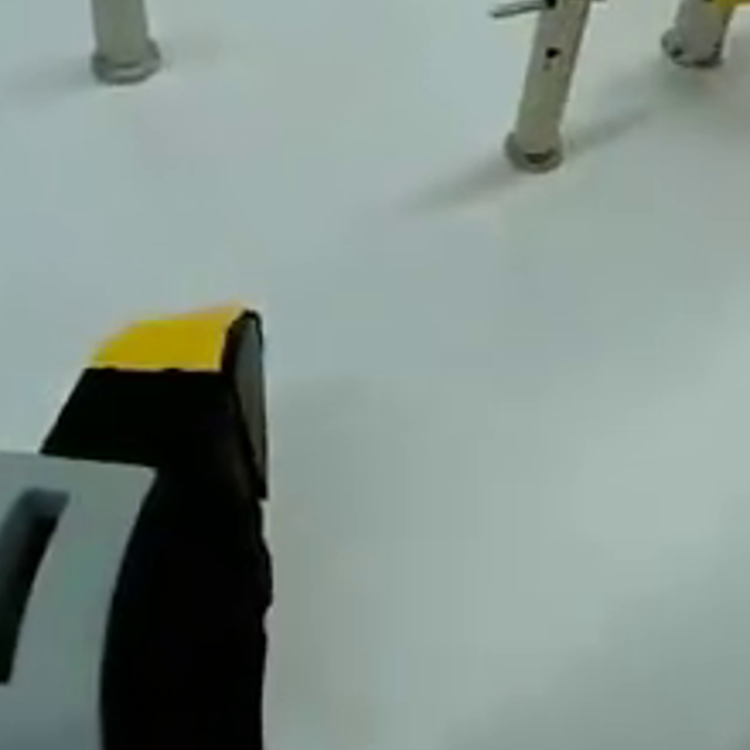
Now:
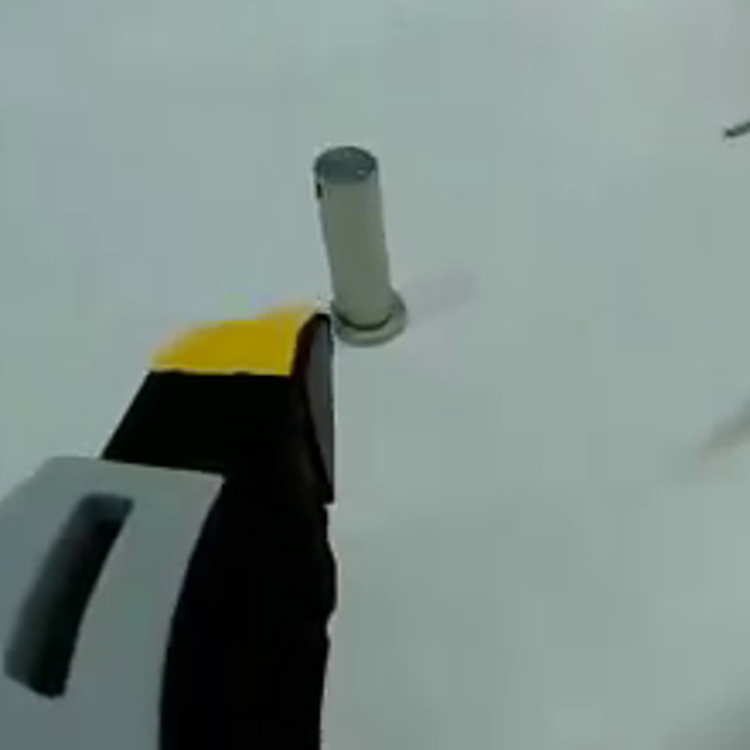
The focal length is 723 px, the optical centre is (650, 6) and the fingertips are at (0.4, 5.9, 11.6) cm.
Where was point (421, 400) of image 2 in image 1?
[152, 136]
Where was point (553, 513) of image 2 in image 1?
[246, 243]
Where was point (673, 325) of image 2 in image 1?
[415, 94]
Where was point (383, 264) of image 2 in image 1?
[139, 3]
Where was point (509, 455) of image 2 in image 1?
[219, 187]
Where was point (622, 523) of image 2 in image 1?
[310, 261]
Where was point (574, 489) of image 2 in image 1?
[272, 223]
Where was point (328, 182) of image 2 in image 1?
out of view
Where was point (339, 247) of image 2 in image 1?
out of view
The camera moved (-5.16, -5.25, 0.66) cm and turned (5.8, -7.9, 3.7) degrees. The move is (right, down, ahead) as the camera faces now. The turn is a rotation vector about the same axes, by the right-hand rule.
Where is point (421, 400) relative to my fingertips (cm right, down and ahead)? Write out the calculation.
In image 1: (152, 136)
Lens distortion: too large to triangulate
Depth ≈ 18.7 cm
Right of the camera ≈ -6.9 cm
Down from the camera ≈ 11.9 cm
From the fingertips = (right, down, depth) - fingertips = (-6.9, 11.9, 18.7) - (0.4, 5.9, 11.6) = (-7.3, 6.0, 7.1) cm
Between the fingers? no
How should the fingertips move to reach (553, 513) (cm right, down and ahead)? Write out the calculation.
In image 1: (246, 243)
Lens distortion: too large to triangulate
Depth ≈ 15.9 cm
Right of the camera ≈ -2.6 cm
Down from the camera ≈ 13.7 cm
From the fingertips = (right, down, depth) - fingertips = (-2.6, 13.7, 15.9) - (0.4, 5.9, 11.6) = (-3.0, 7.8, 4.3) cm
Between the fingers? no
